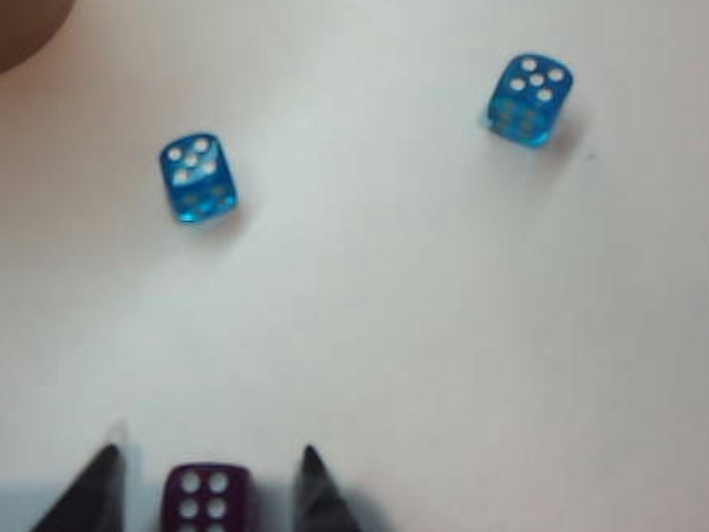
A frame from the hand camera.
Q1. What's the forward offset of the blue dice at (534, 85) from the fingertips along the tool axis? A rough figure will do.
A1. Something like 6 centimeters.

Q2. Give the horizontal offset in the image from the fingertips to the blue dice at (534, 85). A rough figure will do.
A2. 5 centimeters right to line up with the blue dice at (534, 85).

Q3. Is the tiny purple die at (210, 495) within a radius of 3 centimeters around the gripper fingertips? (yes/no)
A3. yes

